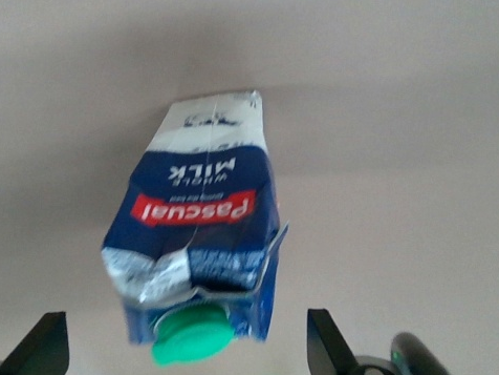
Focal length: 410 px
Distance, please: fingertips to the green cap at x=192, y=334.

0.3 in.

